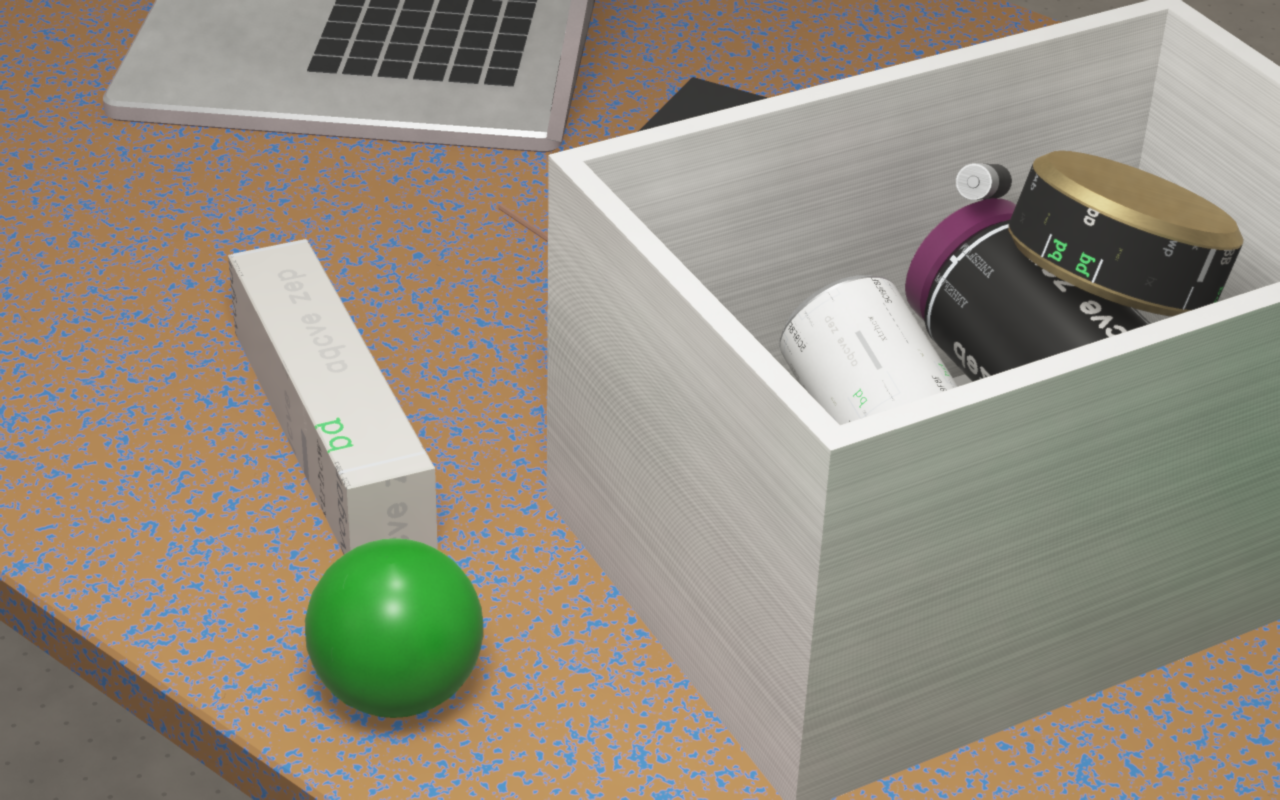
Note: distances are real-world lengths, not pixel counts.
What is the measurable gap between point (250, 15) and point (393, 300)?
0.272 meters

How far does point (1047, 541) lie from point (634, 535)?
16.8 centimetres

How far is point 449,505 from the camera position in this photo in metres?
0.990

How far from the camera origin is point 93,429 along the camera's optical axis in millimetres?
1024

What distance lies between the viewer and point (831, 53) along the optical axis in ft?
4.292

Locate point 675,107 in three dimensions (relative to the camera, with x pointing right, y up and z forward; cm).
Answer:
(1.6, 13.4, 107.5)

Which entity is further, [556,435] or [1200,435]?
[556,435]

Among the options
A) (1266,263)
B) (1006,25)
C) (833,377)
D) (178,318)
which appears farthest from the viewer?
(1006,25)

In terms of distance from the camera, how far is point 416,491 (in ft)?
3.094

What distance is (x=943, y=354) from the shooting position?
1054 millimetres

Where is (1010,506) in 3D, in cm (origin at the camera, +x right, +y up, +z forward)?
(12.9, -3.7, 81.8)

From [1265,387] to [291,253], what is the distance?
1.439ft

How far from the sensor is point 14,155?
1199 millimetres

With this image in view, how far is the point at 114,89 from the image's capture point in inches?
48.46

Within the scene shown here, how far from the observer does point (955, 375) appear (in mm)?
1066

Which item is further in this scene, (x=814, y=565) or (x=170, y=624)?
(x=170, y=624)

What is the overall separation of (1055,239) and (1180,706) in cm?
18.8
